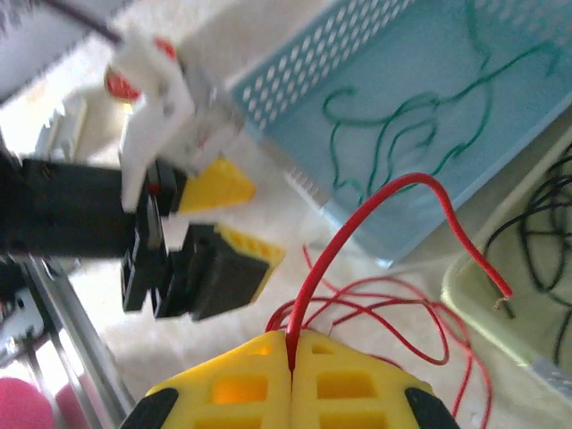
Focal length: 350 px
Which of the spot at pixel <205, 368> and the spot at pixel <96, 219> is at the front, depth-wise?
spot at pixel <205, 368>

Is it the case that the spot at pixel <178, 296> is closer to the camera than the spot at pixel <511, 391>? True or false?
true

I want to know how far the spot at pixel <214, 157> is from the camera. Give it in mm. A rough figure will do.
193

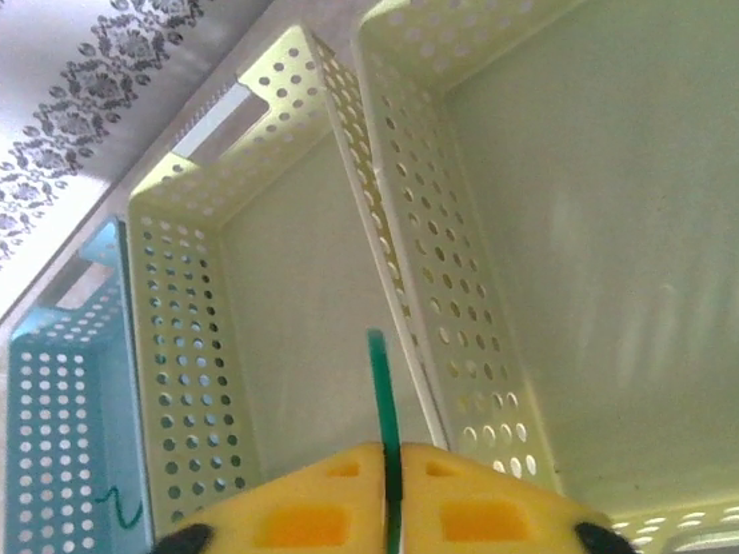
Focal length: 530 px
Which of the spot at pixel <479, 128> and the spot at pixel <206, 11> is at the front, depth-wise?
spot at pixel <479, 128>

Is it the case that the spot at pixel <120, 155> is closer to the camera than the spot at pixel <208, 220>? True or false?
false

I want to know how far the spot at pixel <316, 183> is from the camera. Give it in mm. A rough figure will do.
404

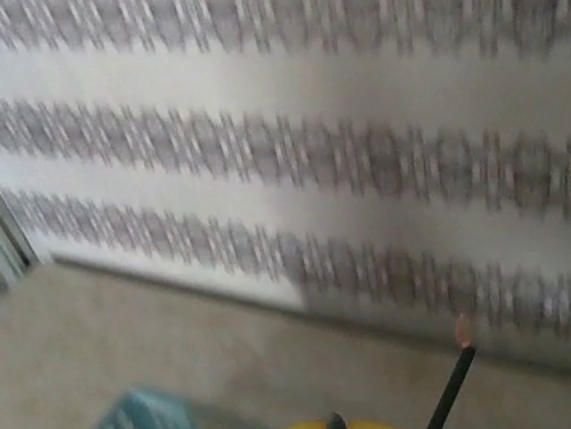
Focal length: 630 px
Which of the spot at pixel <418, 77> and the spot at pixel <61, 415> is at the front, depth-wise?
spot at pixel <418, 77>

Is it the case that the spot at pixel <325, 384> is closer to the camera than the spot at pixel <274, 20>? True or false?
false

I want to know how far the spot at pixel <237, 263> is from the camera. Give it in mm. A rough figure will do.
703

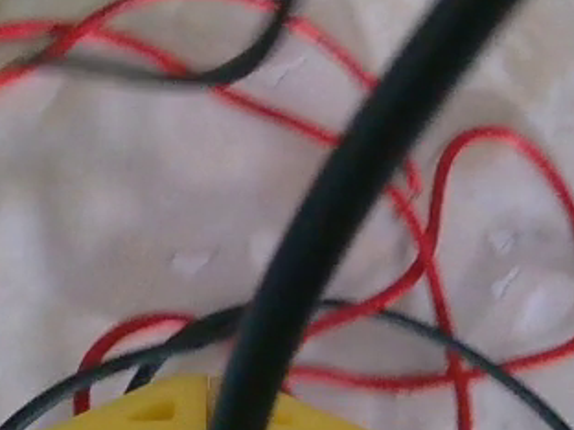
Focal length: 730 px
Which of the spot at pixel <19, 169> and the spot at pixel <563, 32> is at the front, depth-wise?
spot at pixel <19, 169>

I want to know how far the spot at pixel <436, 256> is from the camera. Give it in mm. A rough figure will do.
182

